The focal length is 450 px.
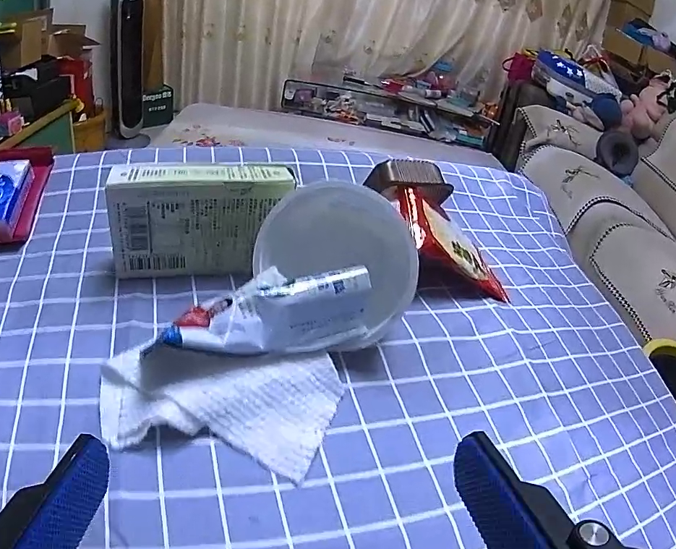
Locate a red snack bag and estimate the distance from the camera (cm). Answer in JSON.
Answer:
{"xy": [453, 248], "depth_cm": 32.2}

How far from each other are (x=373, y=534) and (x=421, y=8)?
114.81 inches

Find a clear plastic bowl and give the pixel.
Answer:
(352, 248)

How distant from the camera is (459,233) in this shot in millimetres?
348

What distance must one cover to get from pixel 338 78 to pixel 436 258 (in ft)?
8.630

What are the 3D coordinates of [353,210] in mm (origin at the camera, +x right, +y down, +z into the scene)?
(9, -36, 247)

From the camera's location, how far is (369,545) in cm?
17.2

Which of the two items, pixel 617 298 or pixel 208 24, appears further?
pixel 208 24

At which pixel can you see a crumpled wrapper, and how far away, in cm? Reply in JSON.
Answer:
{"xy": [272, 315], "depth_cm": 22.0}

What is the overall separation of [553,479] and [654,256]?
1379mm

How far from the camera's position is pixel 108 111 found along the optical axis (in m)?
2.101

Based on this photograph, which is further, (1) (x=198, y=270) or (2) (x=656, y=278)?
(2) (x=656, y=278)

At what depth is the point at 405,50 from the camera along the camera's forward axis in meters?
2.591

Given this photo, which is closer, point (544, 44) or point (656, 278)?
point (656, 278)

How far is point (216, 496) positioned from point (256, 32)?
2.819 m

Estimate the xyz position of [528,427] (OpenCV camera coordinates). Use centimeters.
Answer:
(12.0, 9.0, 24.5)

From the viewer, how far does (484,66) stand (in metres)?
2.613

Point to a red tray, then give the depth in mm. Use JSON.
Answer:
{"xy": [28, 207], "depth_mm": 309}

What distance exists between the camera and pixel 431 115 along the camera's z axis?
2.482 metres

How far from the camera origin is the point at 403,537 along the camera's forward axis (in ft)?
0.585

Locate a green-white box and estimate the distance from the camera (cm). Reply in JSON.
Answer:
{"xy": [193, 220], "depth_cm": 26.8}

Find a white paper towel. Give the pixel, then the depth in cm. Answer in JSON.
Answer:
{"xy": [228, 404], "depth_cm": 20.3}

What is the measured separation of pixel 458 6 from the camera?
2.379 m
